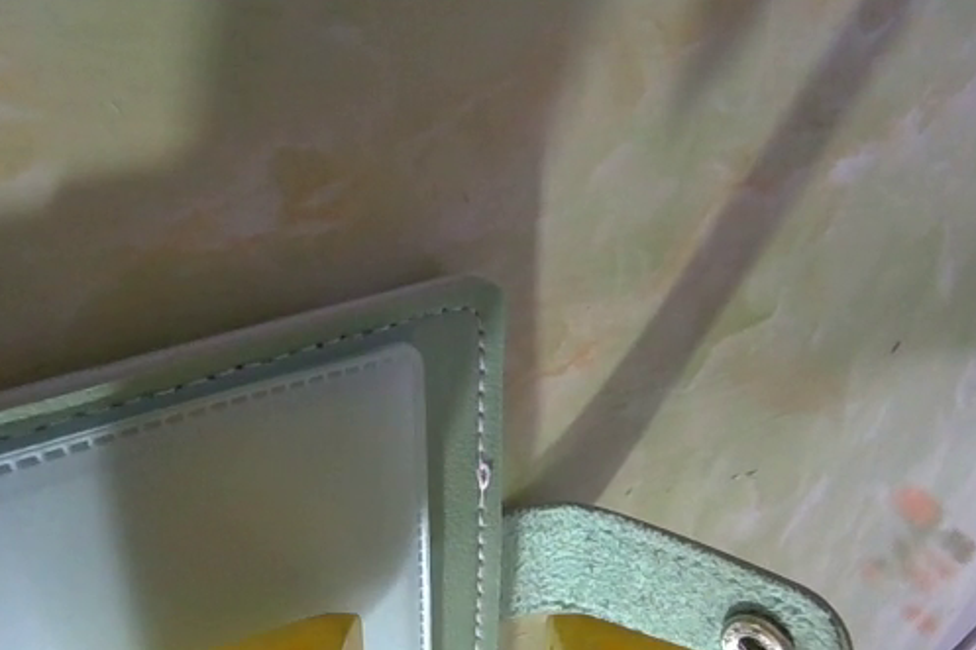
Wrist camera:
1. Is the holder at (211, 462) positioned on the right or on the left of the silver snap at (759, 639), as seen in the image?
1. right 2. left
2. left
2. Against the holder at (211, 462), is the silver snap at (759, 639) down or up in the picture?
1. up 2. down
2. down
